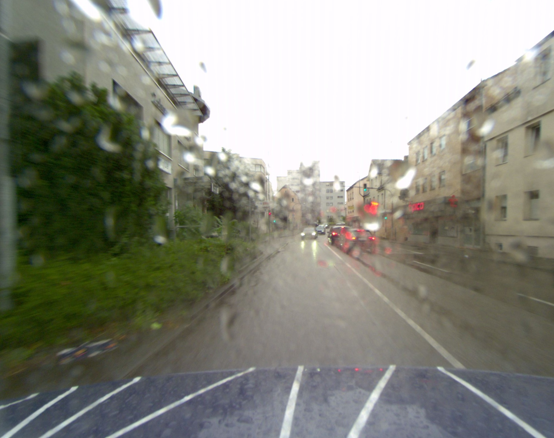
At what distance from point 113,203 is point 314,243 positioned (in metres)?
21.2

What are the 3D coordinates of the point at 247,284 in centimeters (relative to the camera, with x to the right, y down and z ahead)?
(-83, 197, 812)

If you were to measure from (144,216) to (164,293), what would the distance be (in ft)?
5.49

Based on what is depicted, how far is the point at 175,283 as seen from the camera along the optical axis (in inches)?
208

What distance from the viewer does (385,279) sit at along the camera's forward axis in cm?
800

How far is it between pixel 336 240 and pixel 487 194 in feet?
34.2

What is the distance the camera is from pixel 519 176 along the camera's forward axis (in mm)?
11790

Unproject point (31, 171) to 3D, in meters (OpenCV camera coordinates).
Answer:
(-3.77, -0.73, 4.66)

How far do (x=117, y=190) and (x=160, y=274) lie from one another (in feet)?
5.86

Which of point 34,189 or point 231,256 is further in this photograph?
point 231,256

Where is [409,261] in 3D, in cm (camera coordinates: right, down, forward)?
(608, 194, 1174)

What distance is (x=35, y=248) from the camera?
14.7ft

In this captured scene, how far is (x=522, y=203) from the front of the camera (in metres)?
11.6

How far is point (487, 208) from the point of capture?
13.9m

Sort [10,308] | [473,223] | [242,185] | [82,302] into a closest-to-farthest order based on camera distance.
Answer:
1. [10,308]
2. [82,302]
3. [473,223]
4. [242,185]

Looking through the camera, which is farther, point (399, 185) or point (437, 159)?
point (399, 185)

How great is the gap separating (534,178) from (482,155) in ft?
10.8

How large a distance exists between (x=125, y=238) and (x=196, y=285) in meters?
1.62

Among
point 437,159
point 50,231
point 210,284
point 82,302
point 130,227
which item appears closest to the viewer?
point 82,302

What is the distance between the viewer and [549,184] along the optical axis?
10.2m

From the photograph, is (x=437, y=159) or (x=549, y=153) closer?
(x=549, y=153)

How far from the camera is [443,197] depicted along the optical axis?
19200 millimetres

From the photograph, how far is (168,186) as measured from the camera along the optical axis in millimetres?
15627
